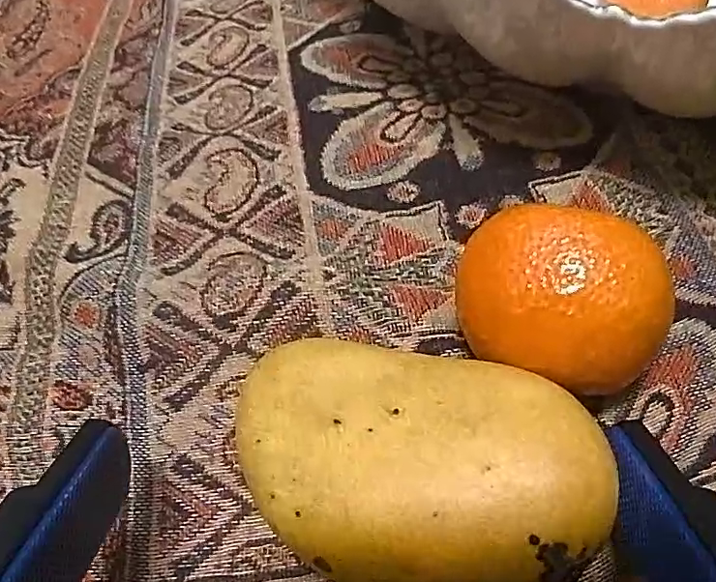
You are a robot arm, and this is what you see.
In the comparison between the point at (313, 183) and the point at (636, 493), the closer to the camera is the point at (636, 493).
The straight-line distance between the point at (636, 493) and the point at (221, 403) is 0.093 metres.
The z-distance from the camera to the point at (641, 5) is 0.181 metres.
